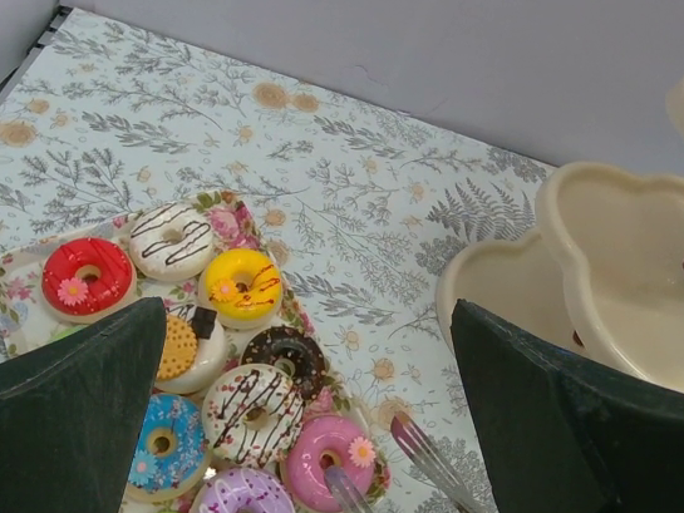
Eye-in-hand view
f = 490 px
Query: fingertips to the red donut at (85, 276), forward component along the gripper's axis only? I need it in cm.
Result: 14.7 centimetres
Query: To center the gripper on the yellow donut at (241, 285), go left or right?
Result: Left
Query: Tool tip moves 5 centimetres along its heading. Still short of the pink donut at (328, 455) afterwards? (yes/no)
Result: No
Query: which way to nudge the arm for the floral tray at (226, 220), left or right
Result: Left
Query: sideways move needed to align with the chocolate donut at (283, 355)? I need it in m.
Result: 0.023 metres left
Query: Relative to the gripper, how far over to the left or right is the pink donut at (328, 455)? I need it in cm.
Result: 1.1 centimetres right
